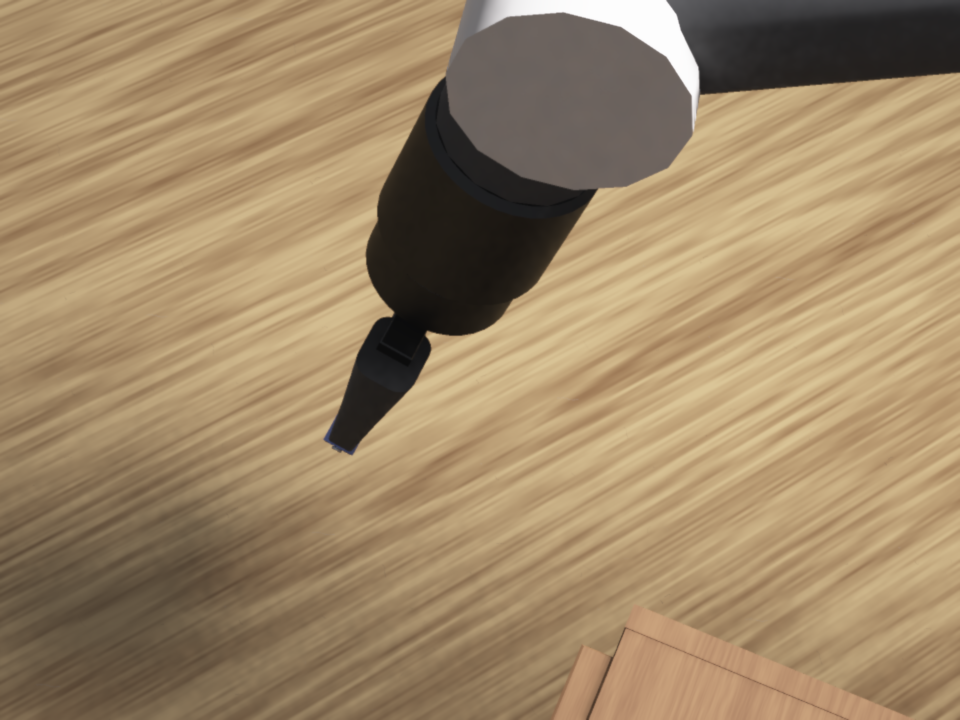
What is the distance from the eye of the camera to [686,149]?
1.283 m

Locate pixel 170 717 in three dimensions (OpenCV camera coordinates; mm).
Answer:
(-142, 164, 1038)

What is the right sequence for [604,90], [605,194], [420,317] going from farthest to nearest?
[605,194] → [420,317] → [604,90]

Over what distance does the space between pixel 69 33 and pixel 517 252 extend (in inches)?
21.14

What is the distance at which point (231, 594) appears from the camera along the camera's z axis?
107.9 centimetres

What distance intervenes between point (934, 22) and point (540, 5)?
0.396 ft

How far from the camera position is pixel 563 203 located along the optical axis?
0.799 m

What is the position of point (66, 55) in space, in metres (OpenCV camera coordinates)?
(-0.231, -0.170, 1.259)

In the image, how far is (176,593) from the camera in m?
1.075

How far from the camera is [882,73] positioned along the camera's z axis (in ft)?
2.336

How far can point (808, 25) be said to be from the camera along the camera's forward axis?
701 millimetres

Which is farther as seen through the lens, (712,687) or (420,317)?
(420,317)

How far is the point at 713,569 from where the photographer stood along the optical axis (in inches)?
44.26

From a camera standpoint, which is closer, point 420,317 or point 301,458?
point 420,317

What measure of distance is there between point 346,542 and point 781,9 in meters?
0.476

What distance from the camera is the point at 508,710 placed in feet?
3.490

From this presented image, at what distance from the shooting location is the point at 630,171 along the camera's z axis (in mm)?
747

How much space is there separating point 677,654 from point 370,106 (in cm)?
57.5

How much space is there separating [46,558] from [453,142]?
389mm

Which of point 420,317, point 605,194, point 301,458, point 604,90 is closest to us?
point 604,90

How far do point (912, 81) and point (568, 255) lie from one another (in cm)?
26.0

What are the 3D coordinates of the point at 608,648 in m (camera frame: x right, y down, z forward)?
(0.062, 0.139, 1.090)

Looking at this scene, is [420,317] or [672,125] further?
[420,317]
